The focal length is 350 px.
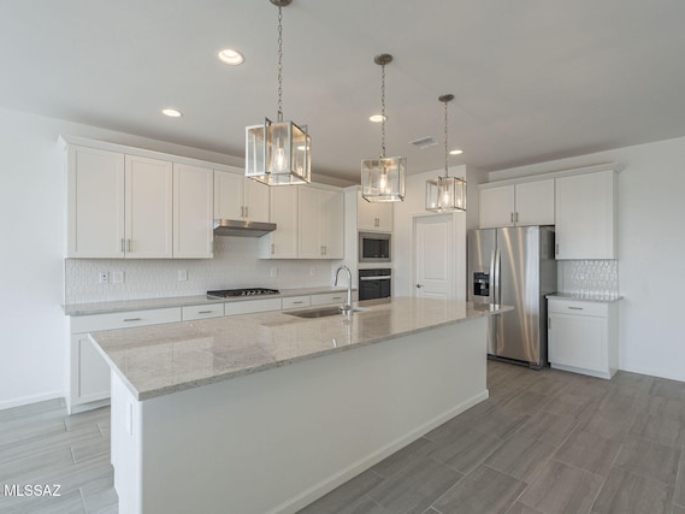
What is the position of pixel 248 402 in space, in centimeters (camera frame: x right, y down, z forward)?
(-45, 69, 164)

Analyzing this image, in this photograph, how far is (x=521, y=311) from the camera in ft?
14.0

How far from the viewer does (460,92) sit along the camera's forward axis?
268 cm

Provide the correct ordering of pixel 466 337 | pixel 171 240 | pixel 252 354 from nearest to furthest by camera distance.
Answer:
pixel 252 354, pixel 466 337, pixel 171 240

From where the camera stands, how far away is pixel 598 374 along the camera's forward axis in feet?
12.7

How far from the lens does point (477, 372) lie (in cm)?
317

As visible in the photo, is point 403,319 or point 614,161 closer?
point 403,319

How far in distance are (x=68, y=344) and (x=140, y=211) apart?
4.32ft

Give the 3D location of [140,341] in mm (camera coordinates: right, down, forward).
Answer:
(-1063, 443, 1820)

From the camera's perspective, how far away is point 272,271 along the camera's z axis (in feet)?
15.3

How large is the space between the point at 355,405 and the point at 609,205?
376cm

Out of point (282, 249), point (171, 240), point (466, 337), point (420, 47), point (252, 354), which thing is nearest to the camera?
point (252, 354)

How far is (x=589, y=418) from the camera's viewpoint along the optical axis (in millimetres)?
2873

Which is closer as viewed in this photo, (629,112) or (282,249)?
(629,112)

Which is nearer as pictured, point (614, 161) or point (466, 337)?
point (466, 337)

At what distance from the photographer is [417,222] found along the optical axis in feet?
17.7

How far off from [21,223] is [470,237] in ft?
16.1

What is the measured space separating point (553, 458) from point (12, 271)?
4.52 meters

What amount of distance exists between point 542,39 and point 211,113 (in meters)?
2.55

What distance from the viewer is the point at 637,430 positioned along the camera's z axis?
268 cm

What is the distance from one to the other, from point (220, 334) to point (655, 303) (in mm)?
4588

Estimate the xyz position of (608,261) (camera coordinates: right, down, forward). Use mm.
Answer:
(3180, 58, 4174)

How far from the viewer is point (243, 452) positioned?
5.33 feet
